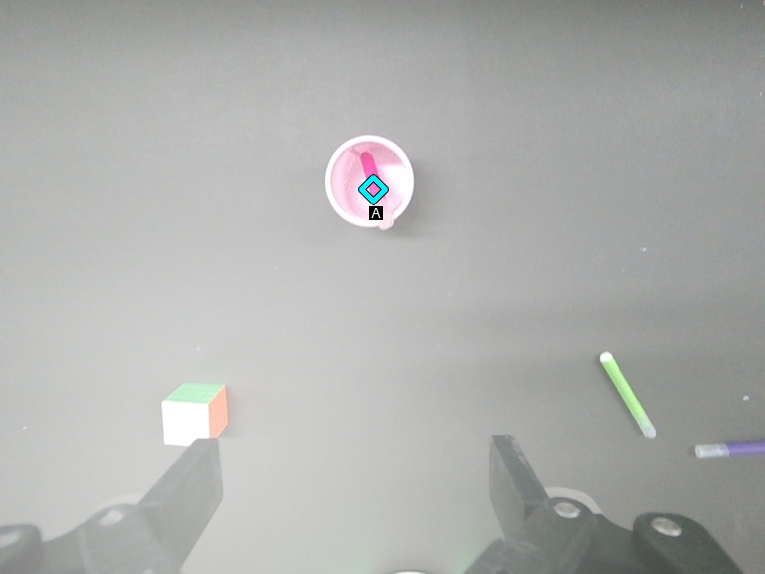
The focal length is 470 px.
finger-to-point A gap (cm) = 36.4
